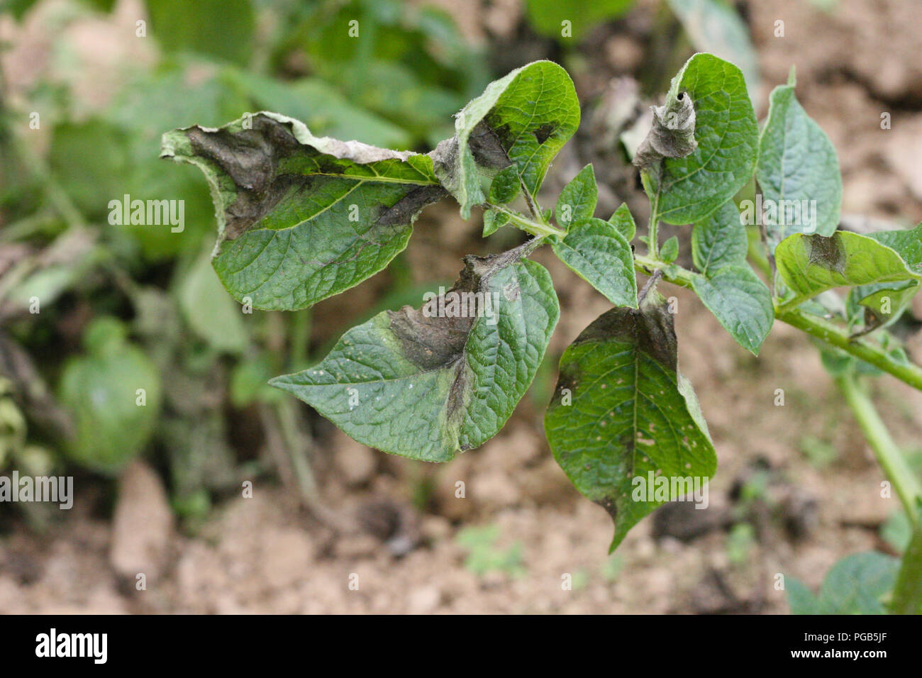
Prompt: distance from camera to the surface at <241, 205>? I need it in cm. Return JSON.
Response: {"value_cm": 22}

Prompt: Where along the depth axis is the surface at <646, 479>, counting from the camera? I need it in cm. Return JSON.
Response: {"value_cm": 24}

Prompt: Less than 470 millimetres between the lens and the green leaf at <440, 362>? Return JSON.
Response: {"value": true}

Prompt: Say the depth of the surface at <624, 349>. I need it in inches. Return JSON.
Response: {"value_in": 9}

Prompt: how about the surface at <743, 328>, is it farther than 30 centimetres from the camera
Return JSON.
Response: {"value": false}

